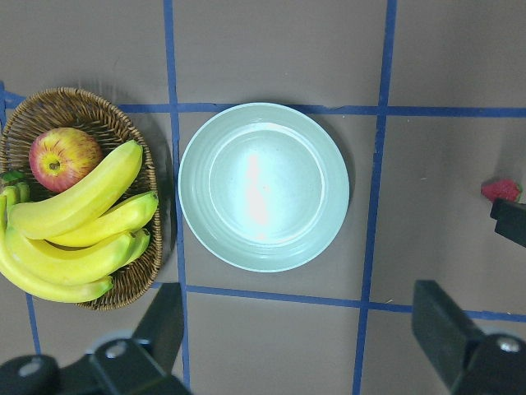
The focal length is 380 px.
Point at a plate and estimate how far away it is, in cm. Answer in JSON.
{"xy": [264, 181], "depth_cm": 45.2}
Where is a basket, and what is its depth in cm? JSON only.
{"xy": [57, 107], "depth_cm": 45.2}
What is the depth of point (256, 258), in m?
0.467
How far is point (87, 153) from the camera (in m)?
0.423
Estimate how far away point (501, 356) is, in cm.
9.4
